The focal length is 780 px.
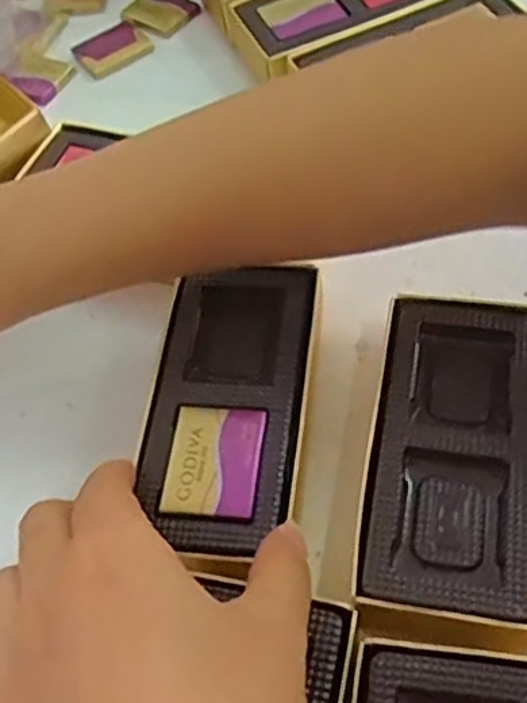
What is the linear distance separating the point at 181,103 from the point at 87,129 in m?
0.063

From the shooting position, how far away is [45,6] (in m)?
0.480

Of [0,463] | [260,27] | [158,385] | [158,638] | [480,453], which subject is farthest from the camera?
[260,27]

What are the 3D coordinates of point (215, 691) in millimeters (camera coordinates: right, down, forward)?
(-10, 72, 171)

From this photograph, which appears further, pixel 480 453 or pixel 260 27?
pixel 260 27

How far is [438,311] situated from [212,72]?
0.705 feet

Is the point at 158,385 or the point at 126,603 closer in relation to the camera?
the point at 126,603

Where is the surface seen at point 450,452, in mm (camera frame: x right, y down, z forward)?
(62, 33, 259)

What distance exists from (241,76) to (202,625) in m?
0.313

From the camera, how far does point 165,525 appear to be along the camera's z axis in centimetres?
25.9

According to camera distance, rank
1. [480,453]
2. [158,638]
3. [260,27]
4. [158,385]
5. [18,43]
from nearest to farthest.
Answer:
[158,638] → [480,453] → [158,385] → [260,27] → [18,43]

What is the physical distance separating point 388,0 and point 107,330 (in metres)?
0.223

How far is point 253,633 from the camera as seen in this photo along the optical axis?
0.189 m

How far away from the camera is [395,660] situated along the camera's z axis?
225 mm

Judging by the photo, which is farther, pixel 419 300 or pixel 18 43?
pixel 18 43

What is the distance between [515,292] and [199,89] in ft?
0.669

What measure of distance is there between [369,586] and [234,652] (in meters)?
0.068

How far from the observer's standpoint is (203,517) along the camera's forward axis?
25.8cm

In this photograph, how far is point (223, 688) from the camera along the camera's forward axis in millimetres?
172

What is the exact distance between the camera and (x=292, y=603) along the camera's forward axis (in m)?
0.207

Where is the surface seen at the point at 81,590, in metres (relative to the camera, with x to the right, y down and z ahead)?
(-0.043, 0.056, 0.190)

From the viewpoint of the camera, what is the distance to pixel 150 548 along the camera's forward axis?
0.199 meters

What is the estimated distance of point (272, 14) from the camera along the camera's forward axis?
405mm
